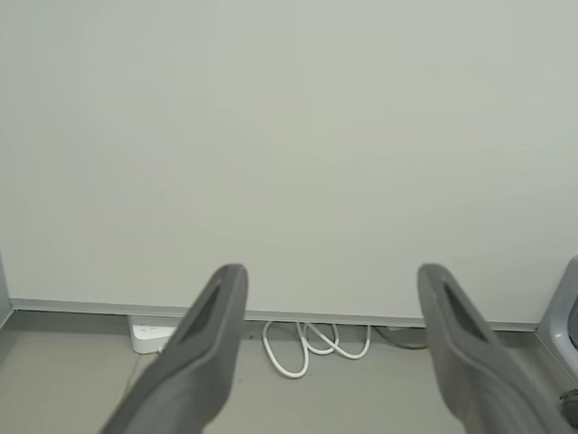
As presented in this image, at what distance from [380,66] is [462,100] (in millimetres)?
127

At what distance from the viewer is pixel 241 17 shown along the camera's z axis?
570mm

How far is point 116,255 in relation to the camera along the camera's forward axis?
0.712 metres

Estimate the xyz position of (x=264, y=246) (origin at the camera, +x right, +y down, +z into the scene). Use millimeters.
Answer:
(-36, 45, 716)

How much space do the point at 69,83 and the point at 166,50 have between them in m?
0.124

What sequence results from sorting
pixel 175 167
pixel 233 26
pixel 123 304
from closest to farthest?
pixel 233 26 → pixel 175 167 → pixel 123 304

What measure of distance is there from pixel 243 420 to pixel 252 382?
76mm

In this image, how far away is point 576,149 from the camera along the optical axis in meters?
0.660

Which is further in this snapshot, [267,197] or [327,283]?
[327,283]

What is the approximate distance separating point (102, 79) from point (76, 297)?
339 millimetres

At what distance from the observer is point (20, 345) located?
762 mm

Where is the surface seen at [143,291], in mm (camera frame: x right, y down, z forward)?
(-222, 116, 744)

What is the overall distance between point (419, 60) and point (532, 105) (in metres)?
0.183

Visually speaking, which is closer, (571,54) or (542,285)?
(571,54)

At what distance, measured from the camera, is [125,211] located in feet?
2.229

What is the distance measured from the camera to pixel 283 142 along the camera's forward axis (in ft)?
2.103

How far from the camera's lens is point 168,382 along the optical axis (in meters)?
0.077

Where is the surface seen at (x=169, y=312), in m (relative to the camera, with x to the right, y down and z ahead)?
(-0.190, 0.155, 0.763)

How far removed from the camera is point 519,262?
2.472 feet

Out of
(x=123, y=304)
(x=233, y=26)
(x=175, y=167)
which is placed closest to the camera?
(x=233, y=26)

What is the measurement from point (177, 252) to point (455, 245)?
435mm

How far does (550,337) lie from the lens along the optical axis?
805mm

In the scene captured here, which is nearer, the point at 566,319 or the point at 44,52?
the point at 44,52
